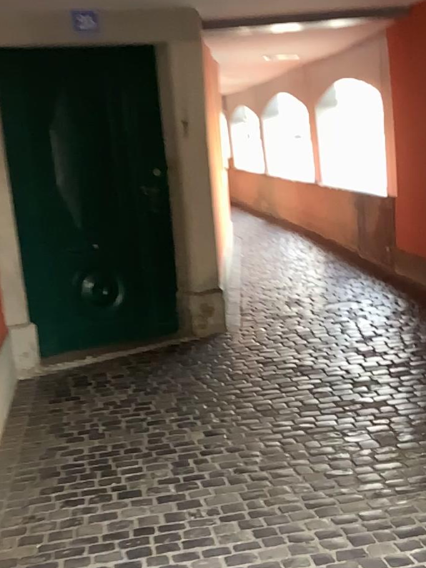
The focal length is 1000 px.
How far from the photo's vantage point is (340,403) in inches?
189

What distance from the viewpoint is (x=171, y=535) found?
3.47m

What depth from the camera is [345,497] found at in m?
3.66

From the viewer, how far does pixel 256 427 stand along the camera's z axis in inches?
180

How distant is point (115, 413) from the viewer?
4993mm
